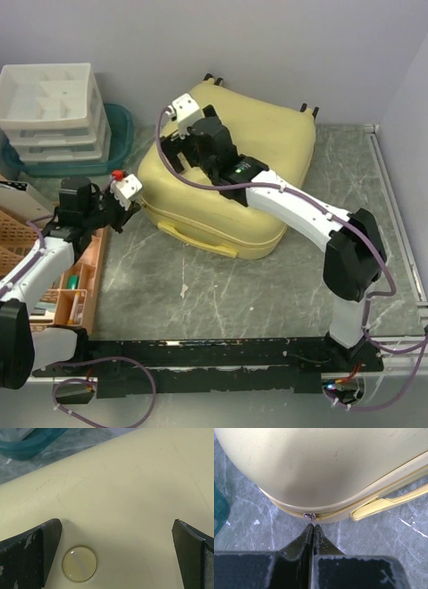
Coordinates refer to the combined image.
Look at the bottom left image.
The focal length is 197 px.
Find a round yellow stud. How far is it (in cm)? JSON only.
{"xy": [79, 563], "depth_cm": 14.6}
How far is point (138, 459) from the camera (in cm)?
20.3
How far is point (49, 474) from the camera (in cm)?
17.1
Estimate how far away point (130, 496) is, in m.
0.182
